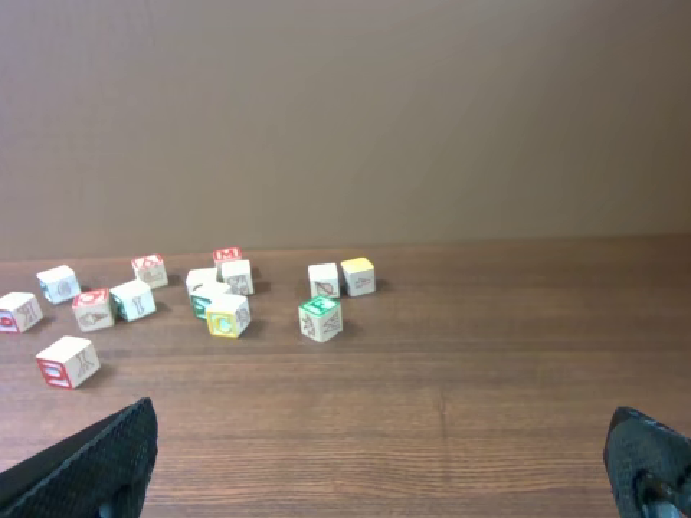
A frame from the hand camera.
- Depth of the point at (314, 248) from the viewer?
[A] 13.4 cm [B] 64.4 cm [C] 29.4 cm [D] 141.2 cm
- [B]
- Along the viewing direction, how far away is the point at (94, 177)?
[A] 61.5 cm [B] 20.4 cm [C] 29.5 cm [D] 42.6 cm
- [A]
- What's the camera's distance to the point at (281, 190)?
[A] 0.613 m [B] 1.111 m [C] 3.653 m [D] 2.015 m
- [A]
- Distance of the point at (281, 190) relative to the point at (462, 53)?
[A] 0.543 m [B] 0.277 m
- [B]
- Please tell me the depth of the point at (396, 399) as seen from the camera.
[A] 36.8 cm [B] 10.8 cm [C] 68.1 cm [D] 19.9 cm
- [A]
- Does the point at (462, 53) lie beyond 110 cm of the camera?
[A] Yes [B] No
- [B]
